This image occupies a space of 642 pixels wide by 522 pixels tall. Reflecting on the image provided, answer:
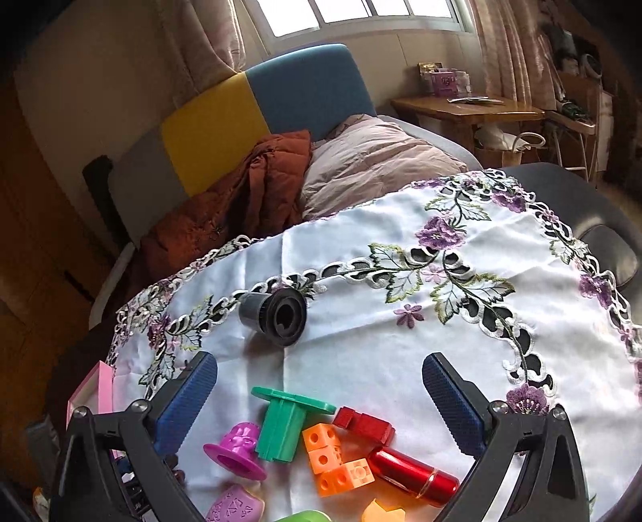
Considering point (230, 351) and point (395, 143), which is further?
point (395, 143)

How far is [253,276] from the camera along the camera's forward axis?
1.105ft

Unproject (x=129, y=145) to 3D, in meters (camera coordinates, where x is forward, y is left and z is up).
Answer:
(0.781, 0.911, 0.648)

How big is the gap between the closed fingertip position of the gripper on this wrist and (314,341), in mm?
115

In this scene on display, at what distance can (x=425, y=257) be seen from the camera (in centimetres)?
26.5

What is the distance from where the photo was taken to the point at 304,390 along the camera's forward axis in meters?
0.208

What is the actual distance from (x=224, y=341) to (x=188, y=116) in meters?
0.831

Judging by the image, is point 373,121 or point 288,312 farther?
point 373,121

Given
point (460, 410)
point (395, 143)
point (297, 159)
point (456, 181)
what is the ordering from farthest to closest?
point (297, 159) > point (395, 143) > point (456, 181) > point (460, 410)

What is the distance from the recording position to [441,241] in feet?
0.888

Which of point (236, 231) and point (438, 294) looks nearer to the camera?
point (438, 294)

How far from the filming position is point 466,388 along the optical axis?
7.5cm

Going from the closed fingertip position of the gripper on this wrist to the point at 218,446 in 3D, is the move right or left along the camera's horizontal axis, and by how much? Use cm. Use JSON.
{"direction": "left", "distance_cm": 7.5}

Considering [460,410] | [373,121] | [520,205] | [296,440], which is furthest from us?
[373,121]

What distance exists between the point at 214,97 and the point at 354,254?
0.793m

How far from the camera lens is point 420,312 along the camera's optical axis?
8.77 inches

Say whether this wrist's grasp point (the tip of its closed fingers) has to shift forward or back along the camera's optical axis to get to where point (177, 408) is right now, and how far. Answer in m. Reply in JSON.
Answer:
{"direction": "back", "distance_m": 0.059}

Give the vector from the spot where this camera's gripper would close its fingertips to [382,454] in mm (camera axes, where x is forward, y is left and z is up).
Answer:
(6, -42, -83)

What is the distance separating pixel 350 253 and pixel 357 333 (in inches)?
4.53

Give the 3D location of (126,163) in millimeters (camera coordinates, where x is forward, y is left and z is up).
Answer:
(686, 787, 477)

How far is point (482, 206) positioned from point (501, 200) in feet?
0.133

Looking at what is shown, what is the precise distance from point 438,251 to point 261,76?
81.2 centimetres

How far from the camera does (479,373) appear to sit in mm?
164

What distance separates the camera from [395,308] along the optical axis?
23.6 cm

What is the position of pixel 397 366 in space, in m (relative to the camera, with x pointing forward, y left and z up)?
(0.198, -0.067, -0.074)

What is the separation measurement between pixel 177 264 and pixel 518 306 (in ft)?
2.192

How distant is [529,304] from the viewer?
179 millimetres
